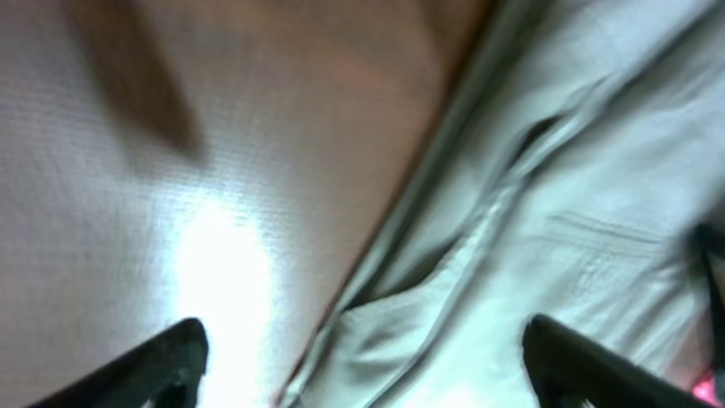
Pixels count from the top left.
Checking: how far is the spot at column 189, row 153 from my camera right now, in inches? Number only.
4.6

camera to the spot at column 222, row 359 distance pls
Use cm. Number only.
16.3

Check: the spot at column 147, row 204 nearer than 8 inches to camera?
Yes.

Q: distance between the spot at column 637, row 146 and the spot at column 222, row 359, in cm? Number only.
23.7

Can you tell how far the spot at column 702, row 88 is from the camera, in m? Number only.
0.195

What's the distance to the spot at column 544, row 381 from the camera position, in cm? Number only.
8.5

